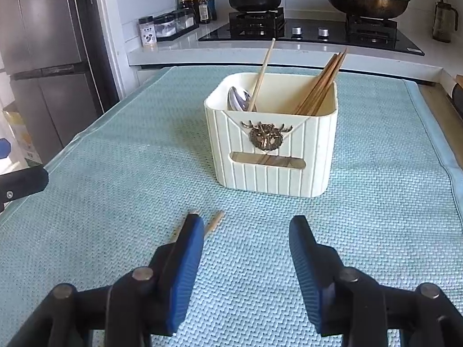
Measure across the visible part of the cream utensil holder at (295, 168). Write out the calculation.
Real span: about 15.3 cm
Opposite edges: (208, 127), (334, 138)
Span in pixels = sqrt((334 - 208)^2 + (138 - 127)^2) = 126 px
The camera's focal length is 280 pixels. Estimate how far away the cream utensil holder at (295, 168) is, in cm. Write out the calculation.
Distance from the camera = focal length * real span / span in pixels = 280 * 15.3 / 126 = 34.0 cm
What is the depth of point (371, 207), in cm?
34.1
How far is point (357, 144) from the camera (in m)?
0.46
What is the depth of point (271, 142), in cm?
32.5
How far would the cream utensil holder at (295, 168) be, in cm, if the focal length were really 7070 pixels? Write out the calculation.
Distance from the camera = focal length * real span / span in pixels = 7070 * 15.3 / 126 = 858.5 cm
